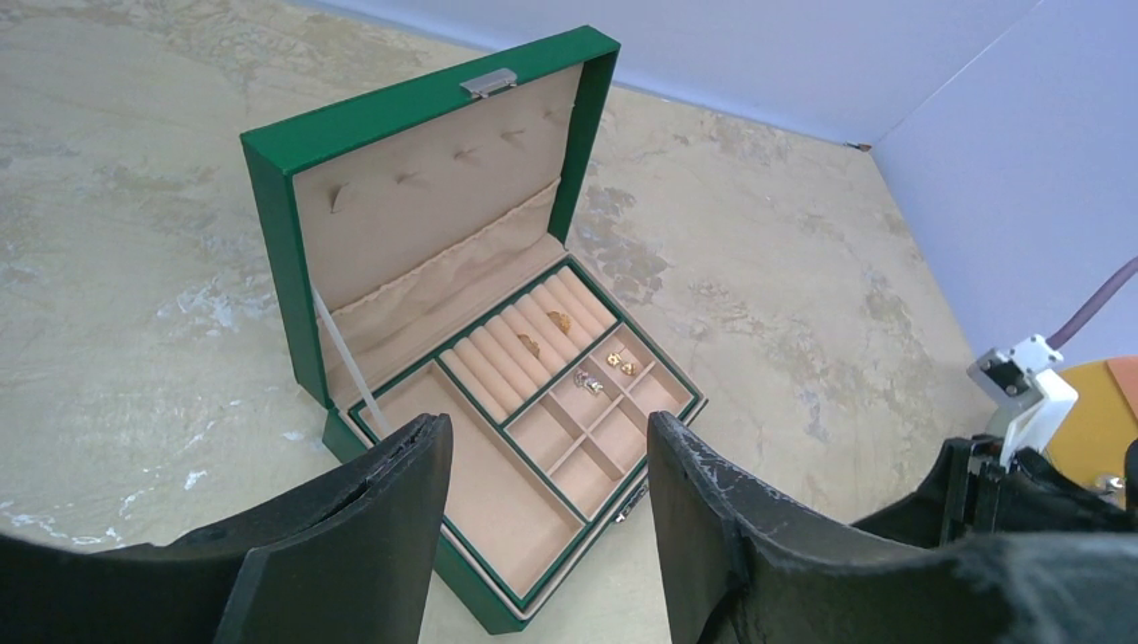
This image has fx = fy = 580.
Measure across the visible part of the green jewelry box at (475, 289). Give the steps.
True size ≈ 28.9 cm
Endpoints: (424, 77), (550, 594)
Apparent size = sqrt((550 - 424)^2 + (594 - 77)^2) = 532 px
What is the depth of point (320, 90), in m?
0.523
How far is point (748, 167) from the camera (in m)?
0.762
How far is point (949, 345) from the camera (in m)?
0.766
